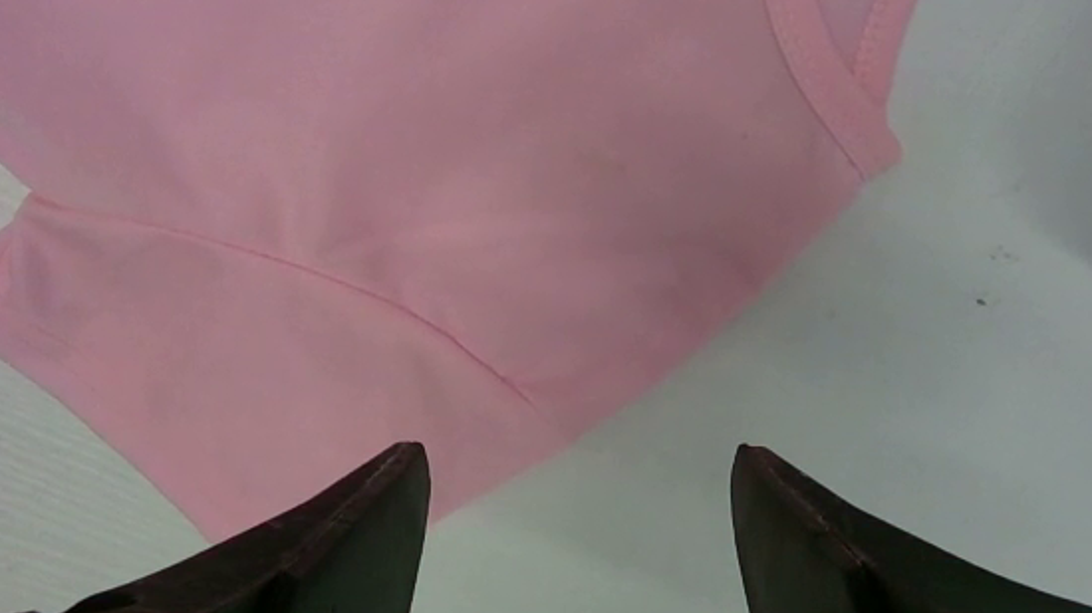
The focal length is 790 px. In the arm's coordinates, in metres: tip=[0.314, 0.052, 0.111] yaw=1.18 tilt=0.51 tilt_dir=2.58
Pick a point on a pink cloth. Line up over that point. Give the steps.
Pink cloth: pixel (392, 159)
Spot straight below the gripper: (550, 297)
Gap right in the picture: about -0.046 m
Gap up in the picture: about 0.045 m
Picture right, in the arm's axes = (cos(yaw), sin(yaw)) = (cos(1.18), sin(1.18)) = (0.381, 0.925)
Picture up, in the arm's axes = (-sin(yaw), cos(yaw)) = (-0.925, 0.381)
Move = gap right * picture right + gap up * picture up = -0.046 * (0.381, 0.925) + 0.045 * (-0.925, 0.381) = (-0.059, -0.025) m
Target = tip + move = (0.314, 0.052) + (-0.059, -0.025) = (0.255, 0.027) m
Length of the move = sqrt((-0.059)^2 + (-0.025)^2) = 0.064 m
Lined up before the move (within 0.02 m)? 0.064 >= 0.02, so no
